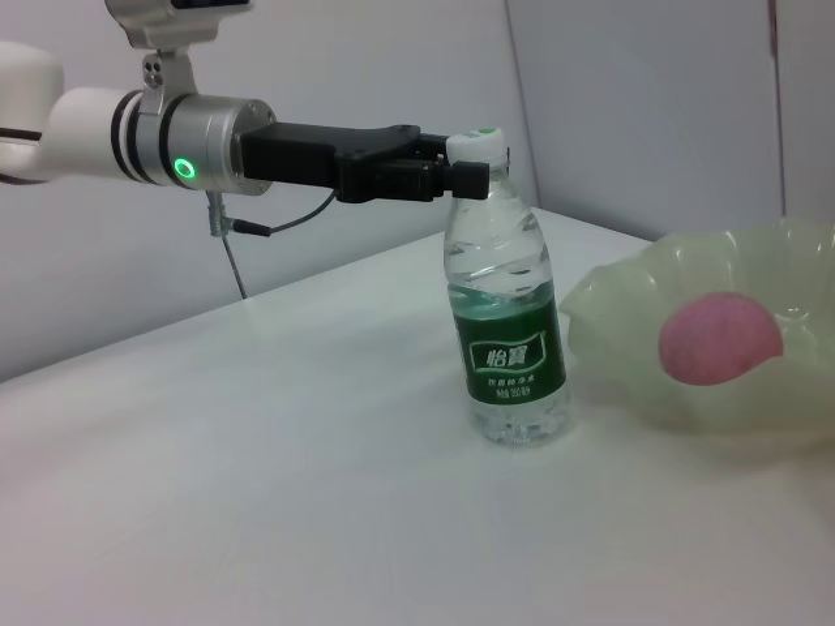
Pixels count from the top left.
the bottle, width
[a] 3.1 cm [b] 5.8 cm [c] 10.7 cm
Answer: b
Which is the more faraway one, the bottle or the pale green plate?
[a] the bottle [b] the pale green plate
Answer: b
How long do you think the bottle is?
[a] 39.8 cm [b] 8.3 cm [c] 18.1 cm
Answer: c
